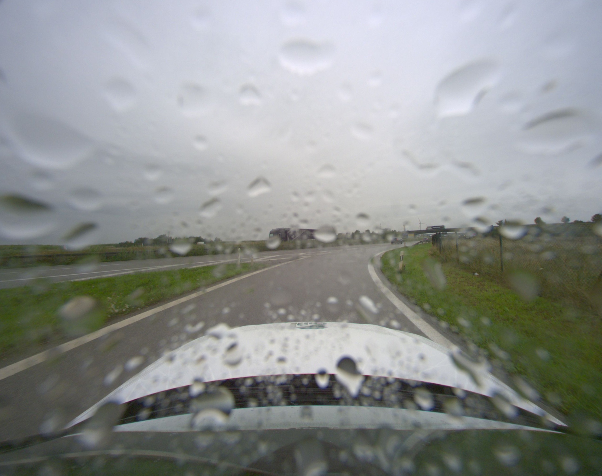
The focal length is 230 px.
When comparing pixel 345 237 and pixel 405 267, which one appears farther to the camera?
pixel 345 237

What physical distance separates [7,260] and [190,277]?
14214mm

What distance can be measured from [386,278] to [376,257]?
899 centimetres

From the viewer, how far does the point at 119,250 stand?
1847 centimetres

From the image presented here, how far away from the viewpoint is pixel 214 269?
10.7 metres

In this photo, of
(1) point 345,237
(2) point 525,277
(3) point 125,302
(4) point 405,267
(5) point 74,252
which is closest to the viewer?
(3) point 125,302

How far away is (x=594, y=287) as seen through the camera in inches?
167

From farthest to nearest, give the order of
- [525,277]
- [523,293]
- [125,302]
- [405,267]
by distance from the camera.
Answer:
[405,267] → [525,277] → [523,293] → [125,302]

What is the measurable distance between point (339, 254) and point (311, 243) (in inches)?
759

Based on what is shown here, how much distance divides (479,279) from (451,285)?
1.29m

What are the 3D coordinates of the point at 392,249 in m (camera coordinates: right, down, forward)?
(10.40, 1.50, 26.97)

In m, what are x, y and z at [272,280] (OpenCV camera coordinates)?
(-1.19, 1.58, 8.19)

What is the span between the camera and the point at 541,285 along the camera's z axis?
557 centimetres

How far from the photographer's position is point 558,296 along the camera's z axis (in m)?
4.95

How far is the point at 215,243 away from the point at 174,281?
18.7 meters

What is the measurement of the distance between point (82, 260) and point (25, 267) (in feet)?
8.60

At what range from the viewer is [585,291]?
4390 millimetres

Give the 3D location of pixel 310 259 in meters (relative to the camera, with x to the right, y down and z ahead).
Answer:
(0.38, 1.62, 16.05)

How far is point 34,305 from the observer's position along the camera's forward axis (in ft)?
19.2

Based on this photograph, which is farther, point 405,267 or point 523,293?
point 405,267

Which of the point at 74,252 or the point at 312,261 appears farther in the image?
the point at 74,252

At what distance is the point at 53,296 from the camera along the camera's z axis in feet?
21.5

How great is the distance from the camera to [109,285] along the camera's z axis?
7.79 m
